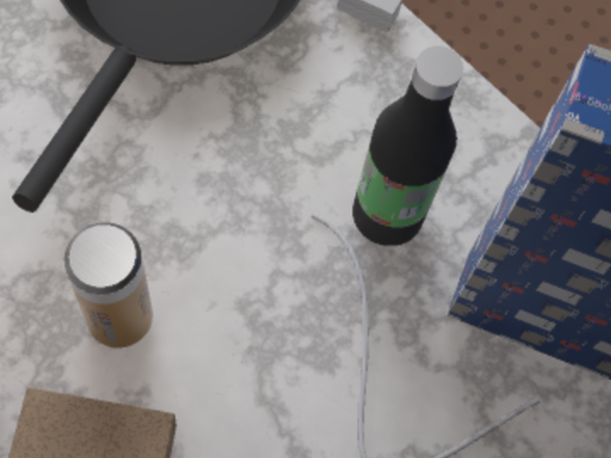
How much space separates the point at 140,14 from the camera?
930 millimetres

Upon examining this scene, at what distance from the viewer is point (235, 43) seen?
0.925 m

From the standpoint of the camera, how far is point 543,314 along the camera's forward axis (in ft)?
2.527

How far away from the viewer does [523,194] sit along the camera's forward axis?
0.631 m

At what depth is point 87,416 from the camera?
0.749 m

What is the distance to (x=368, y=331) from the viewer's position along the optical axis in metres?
0.829
